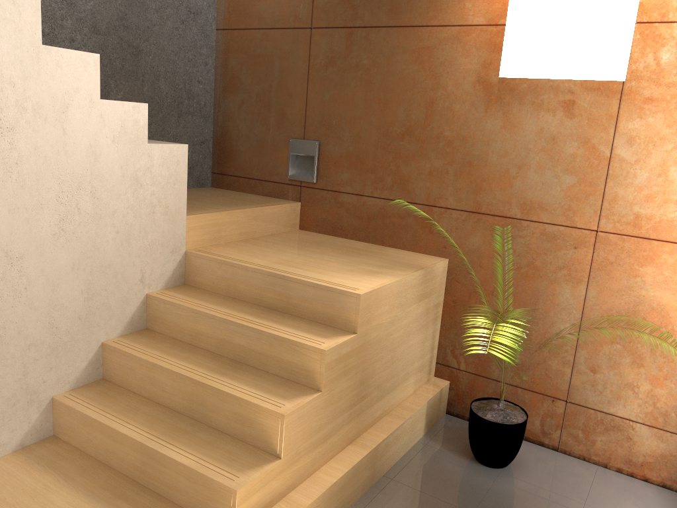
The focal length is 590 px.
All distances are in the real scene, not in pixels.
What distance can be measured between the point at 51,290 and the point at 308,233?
5.50ft

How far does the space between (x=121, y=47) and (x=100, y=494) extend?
2450 mm

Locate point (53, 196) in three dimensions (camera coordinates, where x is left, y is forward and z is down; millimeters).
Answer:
(1144, 2358, -233)

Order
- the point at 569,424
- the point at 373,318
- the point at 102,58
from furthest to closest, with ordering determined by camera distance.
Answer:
the point at 102,58
the point at 569,424
the point at 373,318

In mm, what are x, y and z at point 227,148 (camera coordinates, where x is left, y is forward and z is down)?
(778, 4096, -737)

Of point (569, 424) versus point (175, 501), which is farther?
point (569, 424)

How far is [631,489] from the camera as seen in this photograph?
2867mm

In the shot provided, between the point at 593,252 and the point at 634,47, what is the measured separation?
97 centimetres

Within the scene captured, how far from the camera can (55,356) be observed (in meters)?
2.50

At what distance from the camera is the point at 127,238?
2705 mm

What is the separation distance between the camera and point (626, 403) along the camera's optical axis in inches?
116

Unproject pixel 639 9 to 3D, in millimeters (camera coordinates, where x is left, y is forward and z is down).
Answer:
(-1370, 2668, -1112)

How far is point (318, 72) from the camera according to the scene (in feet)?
11.9

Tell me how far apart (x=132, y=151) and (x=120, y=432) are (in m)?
1.21

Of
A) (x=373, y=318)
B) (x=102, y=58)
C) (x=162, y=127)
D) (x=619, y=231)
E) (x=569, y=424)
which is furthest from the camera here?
(x=162, y=127)

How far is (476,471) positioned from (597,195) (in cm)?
149

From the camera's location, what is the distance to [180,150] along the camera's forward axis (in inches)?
113

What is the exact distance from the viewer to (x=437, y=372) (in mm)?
3476

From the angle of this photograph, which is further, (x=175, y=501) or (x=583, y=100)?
(x=583, y=100)

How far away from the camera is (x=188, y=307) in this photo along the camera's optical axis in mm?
2717

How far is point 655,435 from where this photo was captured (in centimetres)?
289

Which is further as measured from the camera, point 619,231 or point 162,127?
point 162,127

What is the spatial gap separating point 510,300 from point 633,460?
1.02 metres
